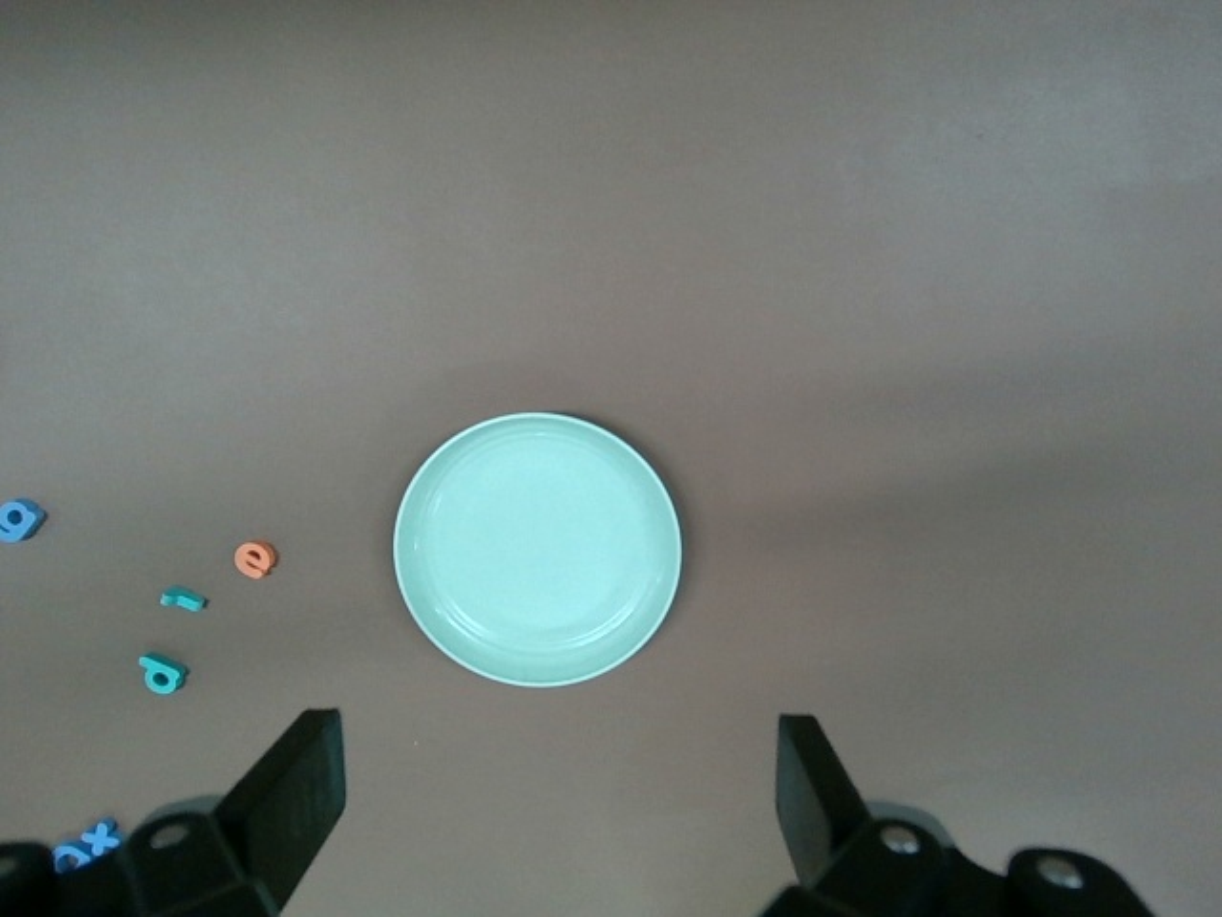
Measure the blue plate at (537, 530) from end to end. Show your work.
Real span ≈ 19.9 cm
Edges: (394, 549), (680, 549)
Apparent span = 680 − 394 = 286 px
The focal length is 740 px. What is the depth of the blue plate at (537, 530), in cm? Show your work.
Depth = focal length × real span ÷ apparent span = 740 × 19.9 ÷ 286 = 51.5 cm
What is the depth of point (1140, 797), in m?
0.575
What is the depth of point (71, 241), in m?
0.490
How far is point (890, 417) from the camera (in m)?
0.514
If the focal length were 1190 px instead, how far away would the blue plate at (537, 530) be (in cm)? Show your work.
Depth = focal length × real span ÷ apparent span = 1190 × 19.9 ÷ 286 = 82.8 cm
